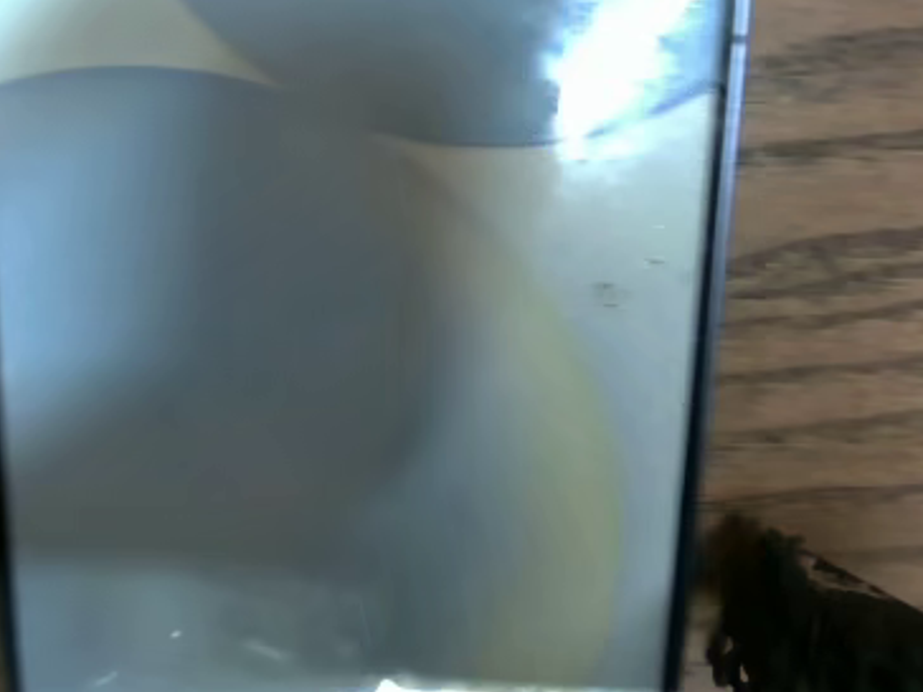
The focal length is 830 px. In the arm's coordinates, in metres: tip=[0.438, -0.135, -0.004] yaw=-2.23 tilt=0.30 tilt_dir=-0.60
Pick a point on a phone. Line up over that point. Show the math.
Phone: pixel (356, 112)
Where the gripper would land: (354, 584)
Offset right in the image ~ 0.000 m
Offset up in the image ~ 0.053 m
Image right, in the arm's axes = (cos(yaw), sin(yaw)) = (cos(-2.23), sin(-2.23)) = (-0.612, -0.790)
Image up, in the arm's axes = (-sin(yaw), cos(yaw)) = (0.790, -0.612)
Move = offset right * image right + offset up * image up = 0.000 * (-0.612, -0.790) + 0.053 * (0.790, -0.612) = (0.042, -0.032) m
Target = tip + move = (0.438, -0.135) + (0.042, -0.032) = (0.480, -0.167) m
Distance to move = sqrt(0.042**2 + (-0.032)**2) = 0.053 m
Lined up to begin with (within 0.02 m)? 0.053 >= 0.02, so no
